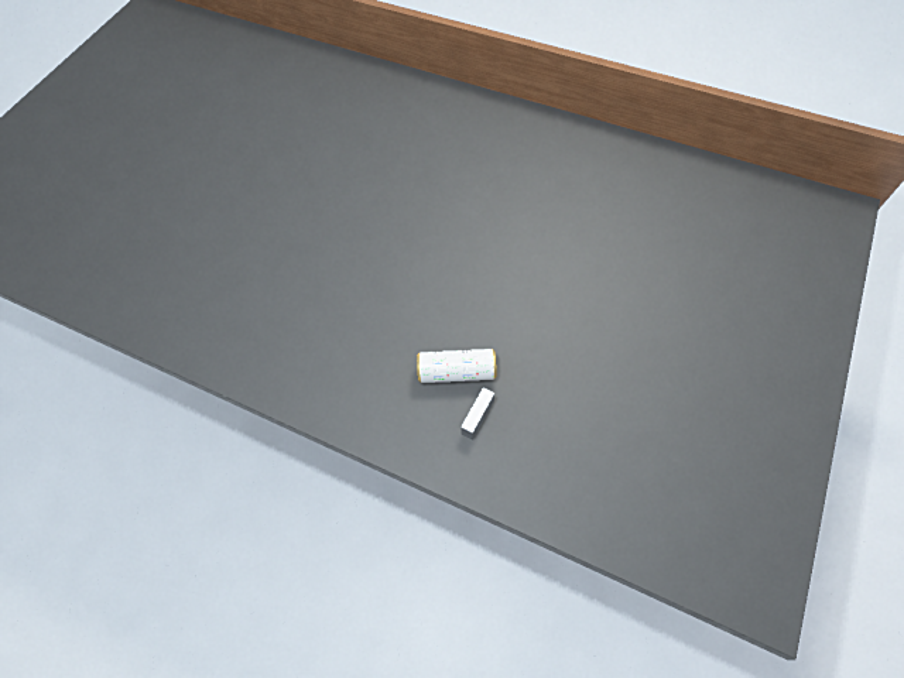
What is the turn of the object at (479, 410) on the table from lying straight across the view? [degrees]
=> 61°
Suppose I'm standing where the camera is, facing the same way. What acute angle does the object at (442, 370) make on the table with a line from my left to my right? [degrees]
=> 2°
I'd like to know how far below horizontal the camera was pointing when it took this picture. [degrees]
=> 62°
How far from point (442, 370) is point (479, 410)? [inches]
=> 3.6 inches
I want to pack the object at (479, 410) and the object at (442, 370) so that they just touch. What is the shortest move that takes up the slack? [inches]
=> 0.8 inches
